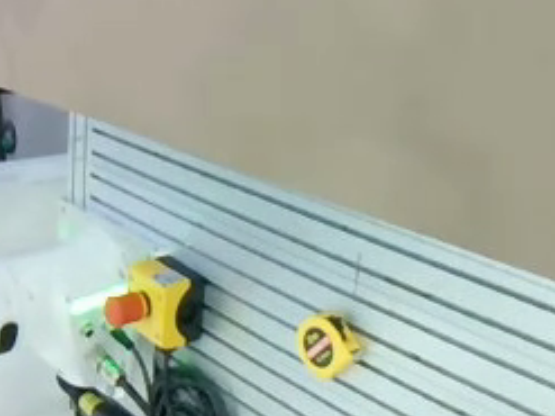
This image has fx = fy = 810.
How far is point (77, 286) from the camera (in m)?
0.924
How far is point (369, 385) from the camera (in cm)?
74.7
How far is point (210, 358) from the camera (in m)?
0.908
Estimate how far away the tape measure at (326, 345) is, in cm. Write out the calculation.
Real size ≈ 5.7 cm
Endpoints: (308, 321), (345, 369)
Apparent size = √((345 - 308)² + (369 - 321)²) = 61 px
Distance = focal length × real size / apparent size = 810 × 5.7 / 61 = 75.7 cm
